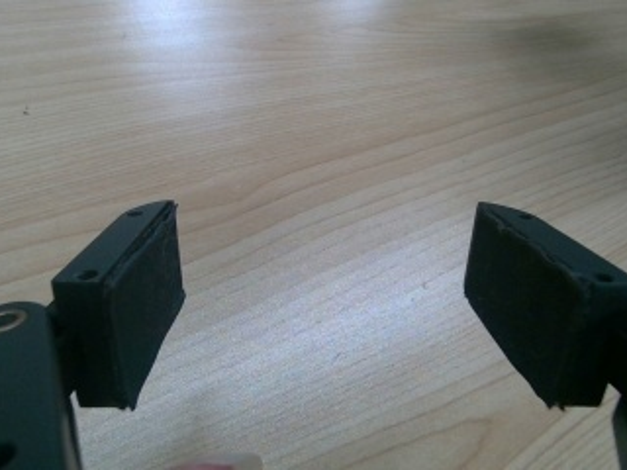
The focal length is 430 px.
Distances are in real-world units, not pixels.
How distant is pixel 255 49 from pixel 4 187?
15.7 cm

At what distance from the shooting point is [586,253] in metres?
0.08

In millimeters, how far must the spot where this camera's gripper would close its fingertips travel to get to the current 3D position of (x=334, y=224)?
78

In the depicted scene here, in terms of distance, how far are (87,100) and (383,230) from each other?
0.527 ft

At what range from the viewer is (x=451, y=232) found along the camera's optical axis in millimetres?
199

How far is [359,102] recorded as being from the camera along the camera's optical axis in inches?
9.60

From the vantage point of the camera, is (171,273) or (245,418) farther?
(245,418)

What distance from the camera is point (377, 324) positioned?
166mm

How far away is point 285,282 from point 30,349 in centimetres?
11.4

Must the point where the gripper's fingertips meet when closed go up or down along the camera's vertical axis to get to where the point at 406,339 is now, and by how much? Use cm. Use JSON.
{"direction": "down", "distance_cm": 3.3}

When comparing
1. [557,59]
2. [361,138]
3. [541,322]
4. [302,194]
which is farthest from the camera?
[557,59]

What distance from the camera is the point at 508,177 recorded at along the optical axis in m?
0.23

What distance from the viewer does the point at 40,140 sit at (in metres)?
0.19

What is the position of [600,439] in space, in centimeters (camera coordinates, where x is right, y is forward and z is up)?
(10.2, 15.4, -7.3)

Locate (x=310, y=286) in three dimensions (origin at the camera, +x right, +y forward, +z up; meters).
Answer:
(-0.001, 0.170, -0.021)

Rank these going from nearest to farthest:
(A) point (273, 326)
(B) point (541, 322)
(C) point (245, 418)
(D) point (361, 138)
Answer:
(B) point (541, 322) → (C) point (245, 418) → (A) point (273, 326) → (D) point (361, 138)

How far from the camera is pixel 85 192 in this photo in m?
0.18

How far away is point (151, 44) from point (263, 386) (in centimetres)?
20.8

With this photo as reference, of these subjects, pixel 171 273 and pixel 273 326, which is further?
pixel 273 326

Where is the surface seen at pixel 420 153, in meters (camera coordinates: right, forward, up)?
(0.056, 0.226, 0.043)

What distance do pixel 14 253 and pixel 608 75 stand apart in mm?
375

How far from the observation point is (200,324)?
0.15 metres

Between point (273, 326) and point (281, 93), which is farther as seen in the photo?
point (281, 93)

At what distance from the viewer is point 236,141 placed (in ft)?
0.69

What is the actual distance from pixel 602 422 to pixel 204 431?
0.14 meters

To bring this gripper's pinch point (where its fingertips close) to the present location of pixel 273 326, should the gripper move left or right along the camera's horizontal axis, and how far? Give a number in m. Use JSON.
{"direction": "left", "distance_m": 0.020}

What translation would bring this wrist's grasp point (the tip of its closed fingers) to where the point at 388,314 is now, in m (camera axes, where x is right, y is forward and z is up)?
(0.024, 0.055, -0.024)
